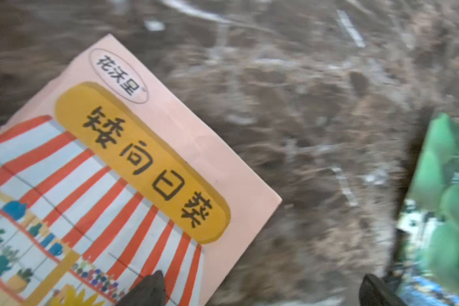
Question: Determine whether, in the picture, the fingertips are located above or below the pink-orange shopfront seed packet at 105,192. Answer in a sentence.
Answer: In the picture, the fingertips are below the pink-orange shopfront seed packet at 105,192.

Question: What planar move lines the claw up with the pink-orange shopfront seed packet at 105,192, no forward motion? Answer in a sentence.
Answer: The in-plane displacement between the gripper axis and the pink-orange shopfront seed packet at 105,192 amounts to 65mm to the left and 34mm up.

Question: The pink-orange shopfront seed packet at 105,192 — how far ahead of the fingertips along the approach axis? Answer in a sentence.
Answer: The fingertips would draw even with the pink-orange shopfront seed packet at 105,192 after a forward move of 17mm.

